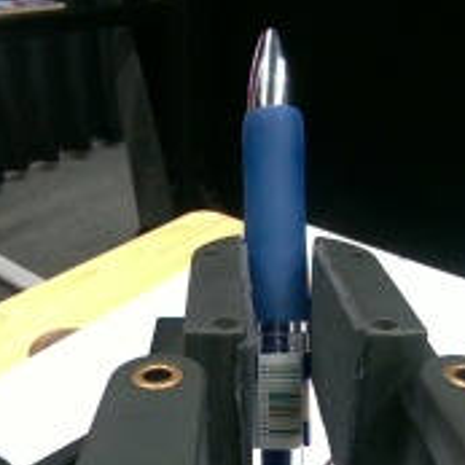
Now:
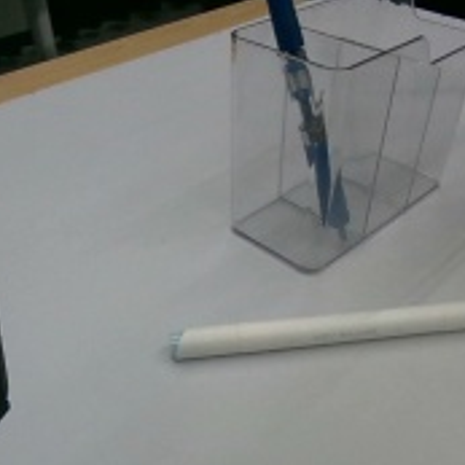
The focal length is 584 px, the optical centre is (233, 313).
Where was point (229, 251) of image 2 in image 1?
out of view
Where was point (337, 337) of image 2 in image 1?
out of view
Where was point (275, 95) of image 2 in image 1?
out of view
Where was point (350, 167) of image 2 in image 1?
out of view
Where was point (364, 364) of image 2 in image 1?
out of view
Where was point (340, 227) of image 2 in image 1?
out of view
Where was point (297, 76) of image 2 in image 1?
out of view
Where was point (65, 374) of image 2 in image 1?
out of view
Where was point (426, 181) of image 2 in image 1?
out of view
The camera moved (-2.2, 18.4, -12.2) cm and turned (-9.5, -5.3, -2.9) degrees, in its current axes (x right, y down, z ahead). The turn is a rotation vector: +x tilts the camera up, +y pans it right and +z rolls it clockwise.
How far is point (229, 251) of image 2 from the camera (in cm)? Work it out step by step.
Same point in image 1: out of view, so can't triangulate
Estimated depth ≈ 30.4 cm
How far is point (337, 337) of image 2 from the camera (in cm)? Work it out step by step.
Same point in image 1: out of view, so can't triangulate
Estimated depth ≈ 25.1 cm
